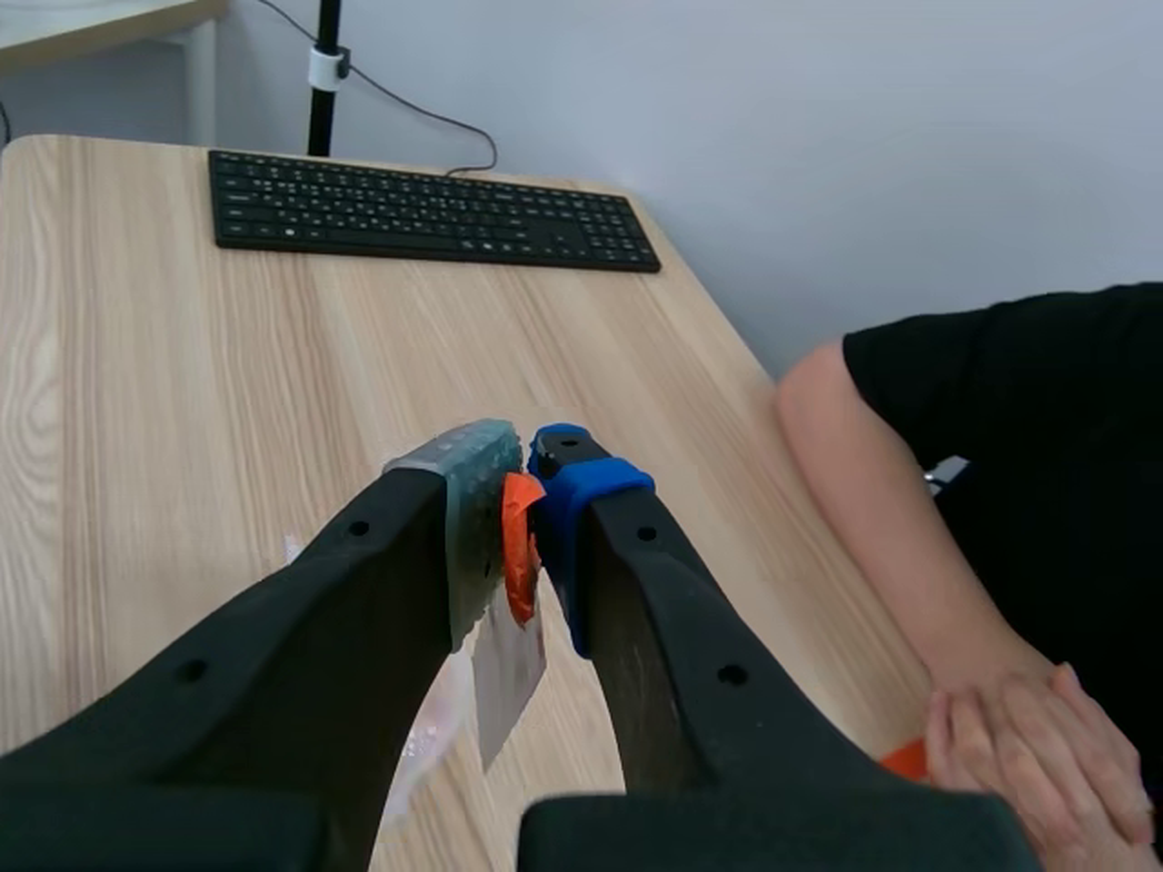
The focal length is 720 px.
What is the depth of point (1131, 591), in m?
0.461
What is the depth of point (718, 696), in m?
0.064
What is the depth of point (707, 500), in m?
0.548
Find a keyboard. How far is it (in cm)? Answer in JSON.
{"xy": [427, 208], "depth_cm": 65.5}
